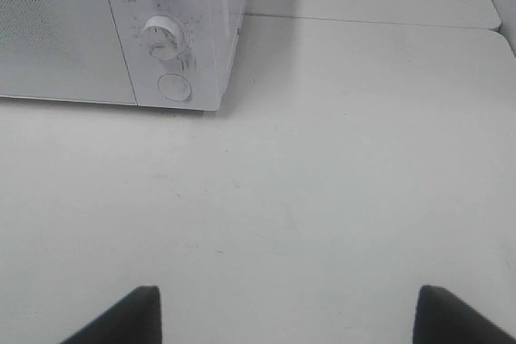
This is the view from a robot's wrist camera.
**If this image were rotated 180 degrees, which side of the gripper would the round button at (174, 86) be on, right or left?**
right

**After flipping this image so left swaps with right, is the round button at (174, 86) on the right or left?**
right

**After flipping this image so left swaps with right, is the microwave at (158, 54) on the left or right?**
right

